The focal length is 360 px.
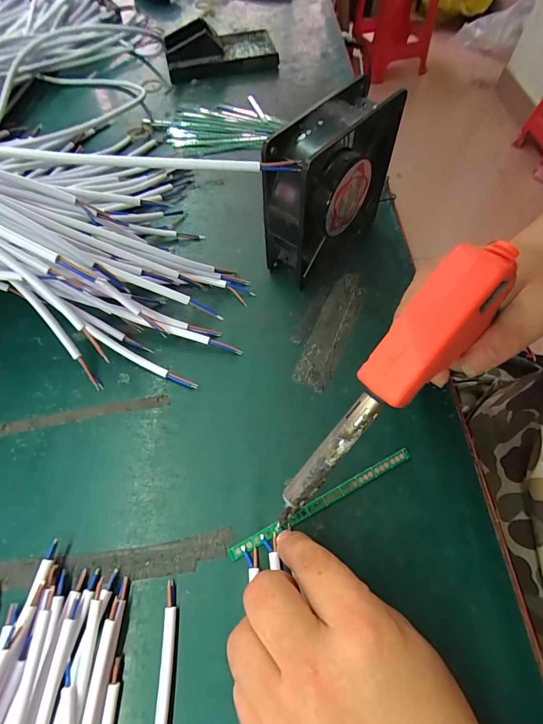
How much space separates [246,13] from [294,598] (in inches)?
32.17

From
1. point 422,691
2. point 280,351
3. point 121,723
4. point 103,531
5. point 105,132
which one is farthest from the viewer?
point 105,132

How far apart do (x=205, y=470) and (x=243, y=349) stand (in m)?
0.101

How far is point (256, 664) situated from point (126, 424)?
173mm

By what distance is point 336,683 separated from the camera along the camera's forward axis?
5.54 inches

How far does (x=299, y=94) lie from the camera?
502mm

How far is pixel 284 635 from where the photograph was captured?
0.508 feet

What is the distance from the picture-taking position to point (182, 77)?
0.512 meters

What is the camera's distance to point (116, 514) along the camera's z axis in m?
0.239

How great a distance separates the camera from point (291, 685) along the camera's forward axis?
0.146 meters

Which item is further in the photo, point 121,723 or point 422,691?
point 121,723

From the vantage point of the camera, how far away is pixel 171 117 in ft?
1.570

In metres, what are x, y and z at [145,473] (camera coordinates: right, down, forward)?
(-0.087, 0.077, 0.252)

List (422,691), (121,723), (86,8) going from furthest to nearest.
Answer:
1. (86,8)
2. (121,723)
3. (422,691)

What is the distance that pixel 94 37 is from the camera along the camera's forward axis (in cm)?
53.8

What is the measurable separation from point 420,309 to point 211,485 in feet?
0.565

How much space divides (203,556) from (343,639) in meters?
0.105

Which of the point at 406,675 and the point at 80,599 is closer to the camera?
the point at 406,675

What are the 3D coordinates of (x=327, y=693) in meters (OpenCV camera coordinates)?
(0.022, 0.127, 0.140)

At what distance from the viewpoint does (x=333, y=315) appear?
1.033ft

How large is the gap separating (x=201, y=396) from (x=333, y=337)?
0.388 ft

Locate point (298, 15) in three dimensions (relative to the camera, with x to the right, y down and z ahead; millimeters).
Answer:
(45, -570, 598)
